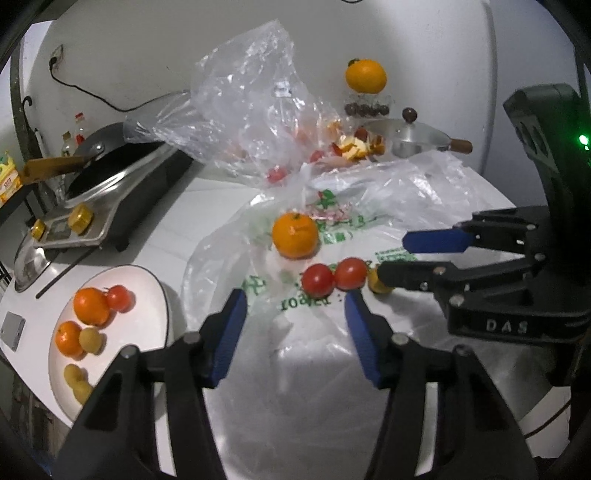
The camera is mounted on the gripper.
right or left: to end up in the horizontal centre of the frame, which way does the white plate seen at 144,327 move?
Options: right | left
right
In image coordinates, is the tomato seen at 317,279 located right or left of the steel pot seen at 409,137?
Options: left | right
left
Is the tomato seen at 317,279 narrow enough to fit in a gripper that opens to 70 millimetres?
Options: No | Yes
Yes
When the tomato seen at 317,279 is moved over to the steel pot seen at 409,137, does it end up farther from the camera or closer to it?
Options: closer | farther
farther
